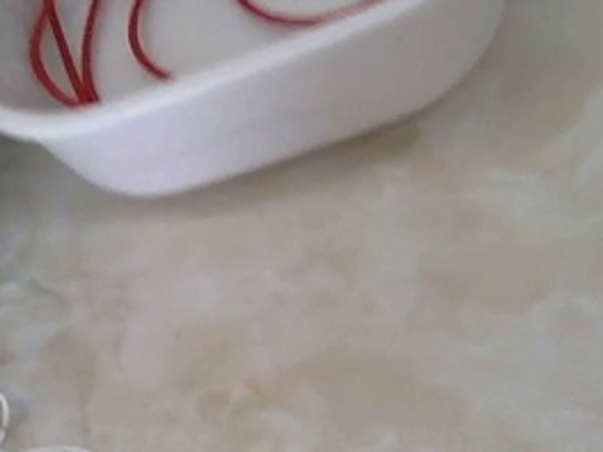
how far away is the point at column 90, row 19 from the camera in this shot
Its depth is about 30.5 cm.

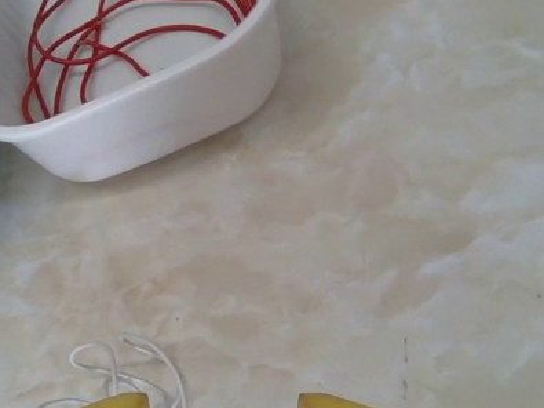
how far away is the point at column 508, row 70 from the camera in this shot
Its depth is about 26.4 cm.

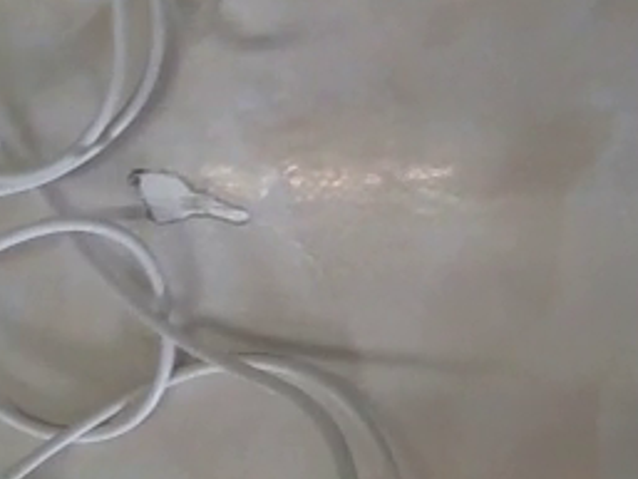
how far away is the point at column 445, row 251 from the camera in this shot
Its depth is about 12.3 cm.

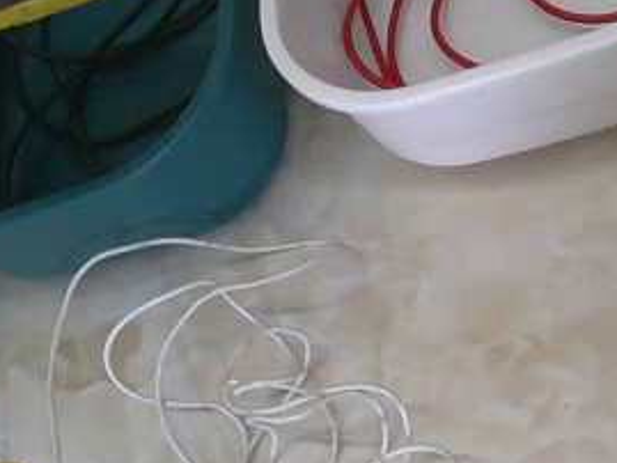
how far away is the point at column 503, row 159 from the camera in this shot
Its depth is about 30.1 cm.

